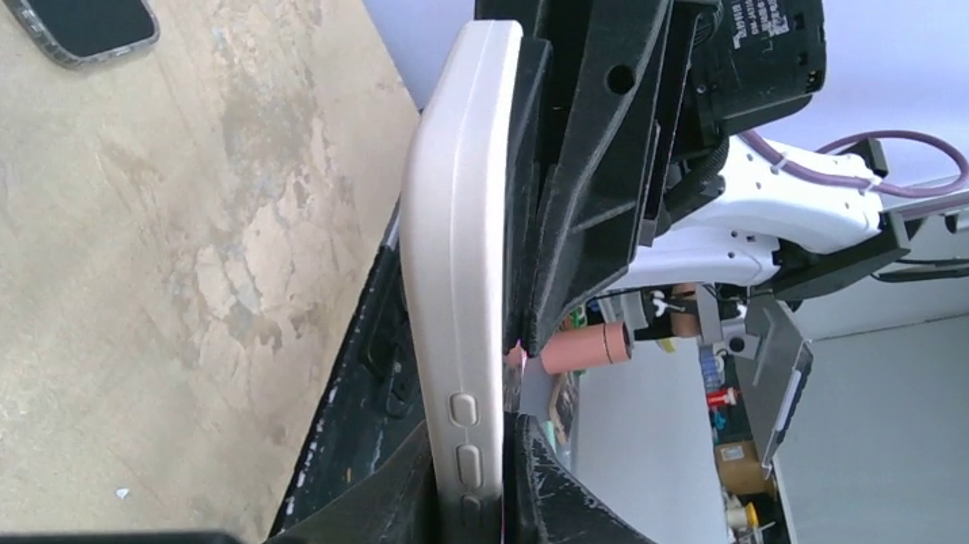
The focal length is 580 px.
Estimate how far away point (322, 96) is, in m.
0.50
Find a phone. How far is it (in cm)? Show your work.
Location: (85, 33)
Edges: (29, 33), (157, 33)
Apparent size = 157 - 29 = 128 px
True size: about 6.8 cm
Depth = focal length * true size / apparent size = 580 * 6.8 / 128 = 30.8 cm
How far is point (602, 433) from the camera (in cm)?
303.5
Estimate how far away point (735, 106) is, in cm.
25.0
